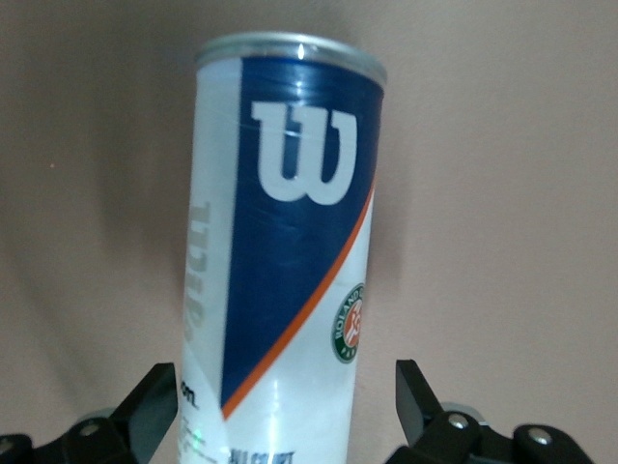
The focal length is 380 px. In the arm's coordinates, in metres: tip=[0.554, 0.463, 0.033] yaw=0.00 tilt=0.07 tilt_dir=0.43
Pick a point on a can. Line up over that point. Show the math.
Can: pixel (288, 105)
Where the gripper would land: (286, 369)
Offset right in the image ~ 0.002 m
Offset up in the image ~ 0.101 m
Image right, in the arm's axes = (cos(yaw), sin(yaw)) = (cos(0.00), sin(0.00)) = (1.000, 0.000)
Image up, in the arm's axes = (-sin(yaw), cos(yaw)) = (0.000, 1.000)
Move = offset right * image right + offset up * image up = 0.002 * (1.000, 0.000) + 0.101 * (0.000, 1.000) = (0.002, 0.101) m
Target = tip + move = (0.554, 0.463) + (0.002, 0.101) = (0.556, 0.564) m
Length of the move = sqrt(0.002**2 + 0.101**2) = 0.101 m
Lined up to begin with (within 0.02 m)? 0.101 >= 0.02, so no
